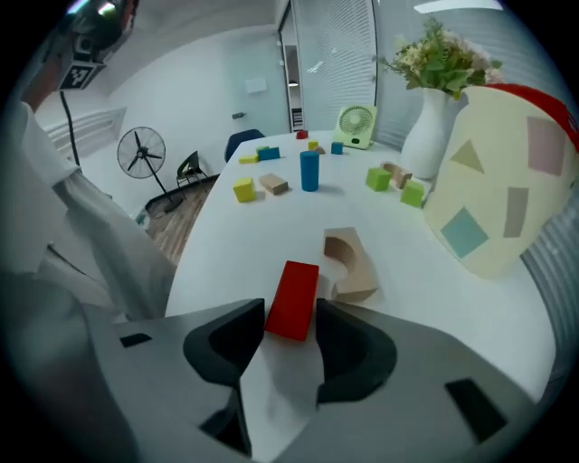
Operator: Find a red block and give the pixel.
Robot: (293,298)
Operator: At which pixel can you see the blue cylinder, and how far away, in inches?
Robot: (309,170), 7.8 in
